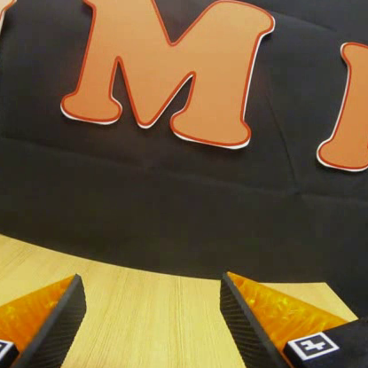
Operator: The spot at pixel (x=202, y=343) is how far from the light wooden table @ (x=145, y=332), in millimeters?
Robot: 109mm.
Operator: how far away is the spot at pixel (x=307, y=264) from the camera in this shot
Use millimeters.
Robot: 657mm.
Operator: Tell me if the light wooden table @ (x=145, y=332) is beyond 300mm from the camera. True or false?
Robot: True.
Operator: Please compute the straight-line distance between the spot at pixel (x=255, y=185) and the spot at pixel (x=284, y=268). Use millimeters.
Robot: 287mm.
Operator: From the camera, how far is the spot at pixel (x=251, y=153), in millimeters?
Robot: 518mm.
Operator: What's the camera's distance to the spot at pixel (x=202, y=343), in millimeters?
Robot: 461mm.
